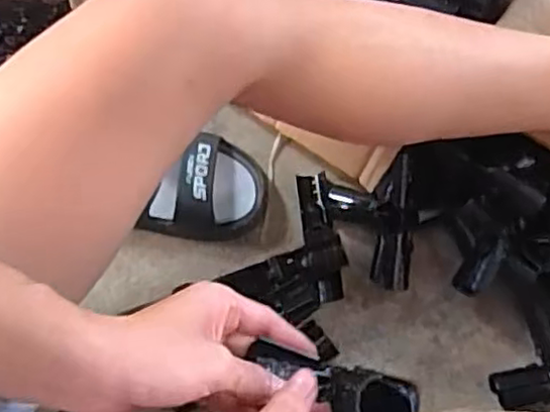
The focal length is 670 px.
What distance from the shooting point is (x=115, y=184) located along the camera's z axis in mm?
475

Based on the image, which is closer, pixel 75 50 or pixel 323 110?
pixel 75 50

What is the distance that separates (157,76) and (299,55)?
104 millimetres

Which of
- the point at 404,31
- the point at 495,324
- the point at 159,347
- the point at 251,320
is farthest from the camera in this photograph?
the point at 495,324

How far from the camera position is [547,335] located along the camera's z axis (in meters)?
0.647

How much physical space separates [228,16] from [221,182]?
257mm

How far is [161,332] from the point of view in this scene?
393 millimetres

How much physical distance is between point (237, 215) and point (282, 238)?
0.173 ft

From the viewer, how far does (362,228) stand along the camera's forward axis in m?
0.686

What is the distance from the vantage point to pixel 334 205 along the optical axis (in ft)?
2.220

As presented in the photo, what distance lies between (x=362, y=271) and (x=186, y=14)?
13.32 inches

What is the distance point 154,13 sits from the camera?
46.1cm

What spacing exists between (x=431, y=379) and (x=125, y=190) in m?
0.351

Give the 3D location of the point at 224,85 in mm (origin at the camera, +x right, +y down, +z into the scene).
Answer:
(-37, -89, 481)

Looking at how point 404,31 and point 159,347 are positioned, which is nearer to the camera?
point 159,347

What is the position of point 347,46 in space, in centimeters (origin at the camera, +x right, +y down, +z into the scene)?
(5.5, -12.0, 49.4)

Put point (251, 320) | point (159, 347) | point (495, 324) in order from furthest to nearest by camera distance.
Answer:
point (495, 324) → point (251, 320) → point (159, 347)

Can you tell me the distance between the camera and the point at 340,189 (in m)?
0.690

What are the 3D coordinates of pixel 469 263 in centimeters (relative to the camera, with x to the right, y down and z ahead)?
(18.1, 5.0, 63.5)

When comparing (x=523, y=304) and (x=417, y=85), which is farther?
(x=523, y=304)

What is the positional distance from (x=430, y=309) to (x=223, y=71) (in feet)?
1.108

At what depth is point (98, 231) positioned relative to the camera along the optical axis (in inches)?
19.07

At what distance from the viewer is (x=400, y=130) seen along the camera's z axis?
53.3 centimetres
